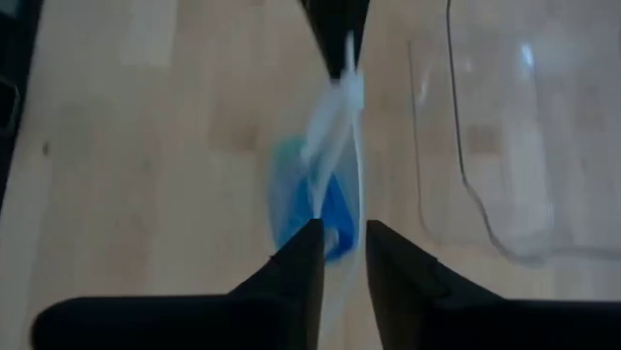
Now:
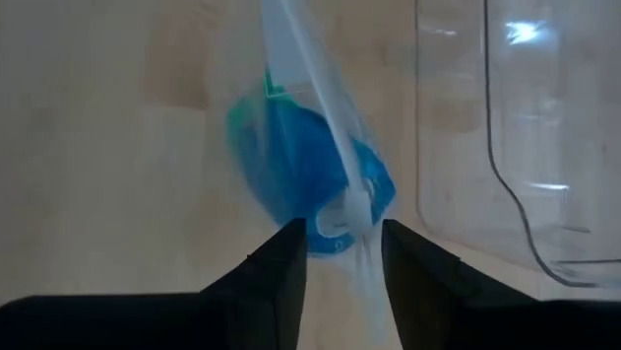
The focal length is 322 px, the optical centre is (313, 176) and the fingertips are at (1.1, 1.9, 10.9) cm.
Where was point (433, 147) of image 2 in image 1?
[428, 169]
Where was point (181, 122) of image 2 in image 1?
[237, 162]
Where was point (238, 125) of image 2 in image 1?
[279, 162]
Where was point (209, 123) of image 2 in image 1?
[257, 162]
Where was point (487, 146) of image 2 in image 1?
[460, 166]
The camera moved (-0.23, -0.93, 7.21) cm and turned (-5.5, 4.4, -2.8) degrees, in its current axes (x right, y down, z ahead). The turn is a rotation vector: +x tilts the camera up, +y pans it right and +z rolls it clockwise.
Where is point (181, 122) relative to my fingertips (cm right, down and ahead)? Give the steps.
Same point in image 1: (237, 162)
Lens distortion: small
Without the rotation = (237, 162) rotated by (5.5, -4.4, 2.8) degrees = (211, 126)
Disparity in x = 211 - 181 = 30 px
Pixels from centre = 211 - 313 = -102 px
Depth = (focal length · move right - pixels from centre · move ahead) / disparity = (322 · (-0.23) - (-102) · 7.21) / 30 = (-74.06 - (-735.42)) / 30 = 661.36 / 30 = 22.0 cm
Right of the camera = (x - centre x) · depth / focal length = (181 - 313) · 22.0 / 322 = -9.0 cm
Down from the camera = (y - centre y) · depth / focal length = (122 - 176) · 22.0 / 322 = -3.7 cm
From the fingertips = (right, down, depth) - fingertips = (-9.0, -3.7, 22.0) - (1.1, 1.9, 10.9) = (-10.1, -5.6, 11.1) cm
Would closing now pinch that exact spot? no
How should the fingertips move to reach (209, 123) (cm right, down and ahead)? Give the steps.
Same point in image 1: (257, 162)
Lens distortion: small
Without the rotation = (257, 162) rotated by (5.5, -4.4, 2.8) degrees = (232, 127)
Disparity in x = 232 - 209 = 23 px
Pixels from centre = 232 - 313 = -81 px
Depth = (focal length · move right - pixels from centre · move ahead) / disparity = (322 · (-0.23) - (-81) · 7.21) / 23 = (-74.06 - (-584.01)) / 23 = 509.95 / 23 = 22.2 cm
Right of the camera = (x - centre x) · depth / focal length = (209 - 313) · 22.2 / 322 = -7.2 cm
Down from the camera = (y - centre y) · depth / focal length = (123 - 176) · 22.2 / 322 = -3.7 cm
From the fingertips = (right, down, depth) - fingertips = (-7.2, -3.7, 22.2) - (1.1, 1.9, 10.9) = (-8.3, -5.6, 11.3) cm
Would closing now pinch that exact spot? no
